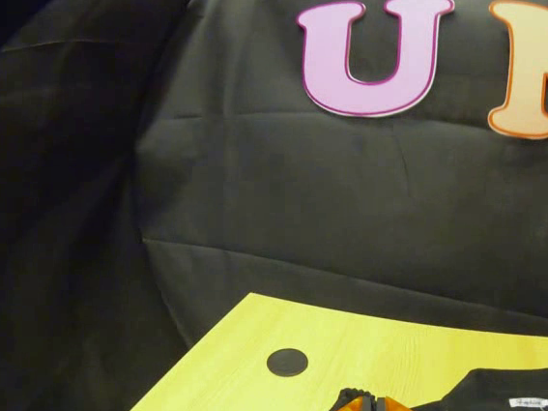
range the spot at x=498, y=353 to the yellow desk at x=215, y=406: 0.347 meters
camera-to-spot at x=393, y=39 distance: 0.433 meters
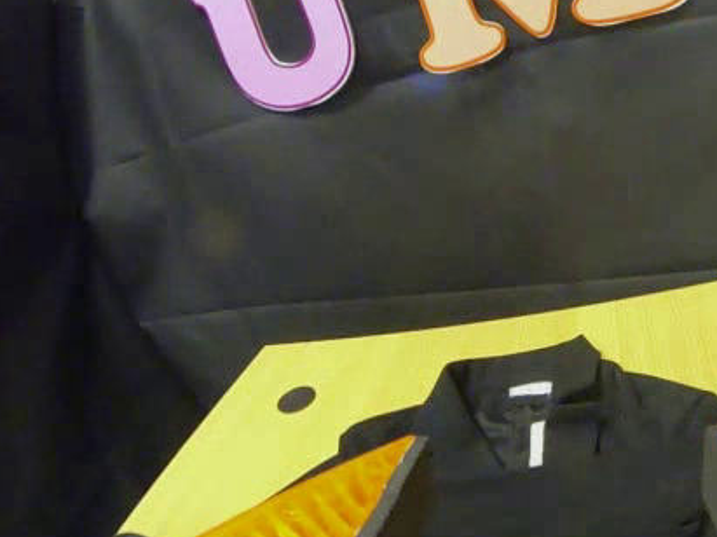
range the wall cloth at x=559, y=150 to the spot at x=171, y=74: 0.669 meters
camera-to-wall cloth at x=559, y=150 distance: 0.695 meters
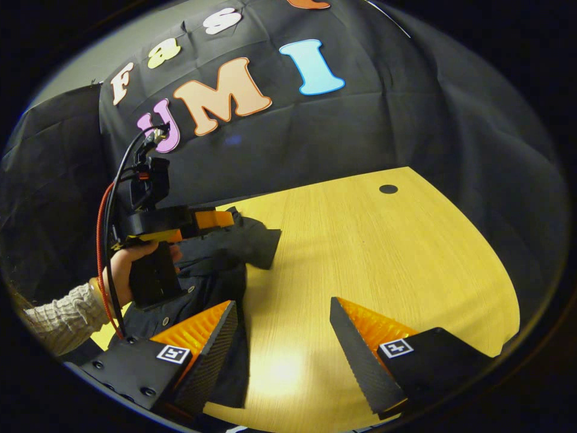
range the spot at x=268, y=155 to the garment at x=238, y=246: 0.491 meters
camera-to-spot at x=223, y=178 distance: 0.852 meters
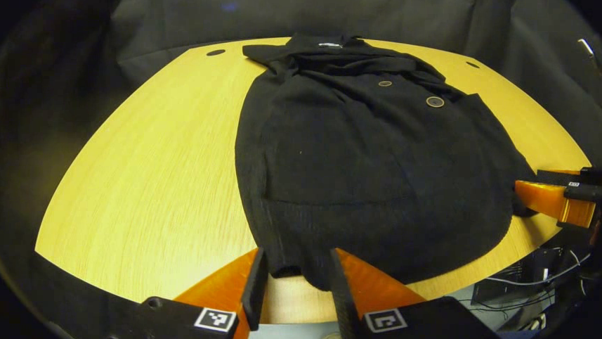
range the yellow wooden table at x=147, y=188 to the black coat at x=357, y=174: 0.189 meters
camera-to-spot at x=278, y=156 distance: 0.192 meters
